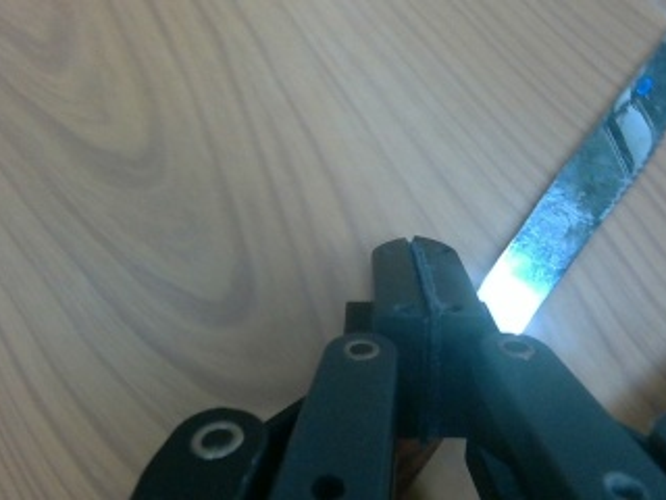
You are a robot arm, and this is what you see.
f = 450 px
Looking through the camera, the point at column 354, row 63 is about 123 mm away.
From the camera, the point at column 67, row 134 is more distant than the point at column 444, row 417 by 56 mm.
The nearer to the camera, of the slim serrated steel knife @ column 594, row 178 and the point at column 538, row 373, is the point at column 538, row 373.
